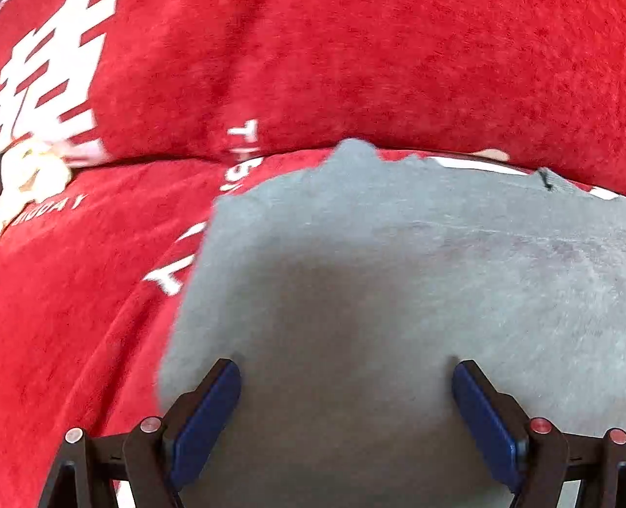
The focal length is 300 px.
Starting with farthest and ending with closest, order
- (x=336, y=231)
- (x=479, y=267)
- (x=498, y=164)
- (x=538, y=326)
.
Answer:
(x=498, y=164), (x=336, y=231), (x=479, y=267), (x=538, y=326)

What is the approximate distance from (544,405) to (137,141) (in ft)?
1.306

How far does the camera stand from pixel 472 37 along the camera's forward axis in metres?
0.162

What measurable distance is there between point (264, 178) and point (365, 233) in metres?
0.131

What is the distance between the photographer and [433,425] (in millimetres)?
92

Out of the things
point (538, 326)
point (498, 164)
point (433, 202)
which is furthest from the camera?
point (498, 164)

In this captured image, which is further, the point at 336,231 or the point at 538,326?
the point at 336,231

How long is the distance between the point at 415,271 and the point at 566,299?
89 mm

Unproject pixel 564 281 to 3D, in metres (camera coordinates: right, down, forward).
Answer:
(0.142, 0.012, 0.126)

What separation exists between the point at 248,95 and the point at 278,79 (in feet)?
0.111

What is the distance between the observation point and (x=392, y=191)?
0.693ft

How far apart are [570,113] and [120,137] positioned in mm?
450

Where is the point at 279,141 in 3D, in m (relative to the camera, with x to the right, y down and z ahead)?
(-0.035, -0.112, 0.283)

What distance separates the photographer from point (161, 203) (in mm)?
269

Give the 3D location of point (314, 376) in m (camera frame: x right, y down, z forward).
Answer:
(0.000, 0.049, 0.115)

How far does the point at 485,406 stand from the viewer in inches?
2.76

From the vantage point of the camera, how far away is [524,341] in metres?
0.108

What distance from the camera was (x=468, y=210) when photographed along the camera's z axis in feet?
0.621

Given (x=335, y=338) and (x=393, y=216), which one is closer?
(x=335, y=338)

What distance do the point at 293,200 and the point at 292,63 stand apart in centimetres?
12.3

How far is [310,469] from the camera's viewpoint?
0.089 m

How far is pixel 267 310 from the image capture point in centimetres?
14.0

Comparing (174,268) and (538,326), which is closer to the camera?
(538,326)
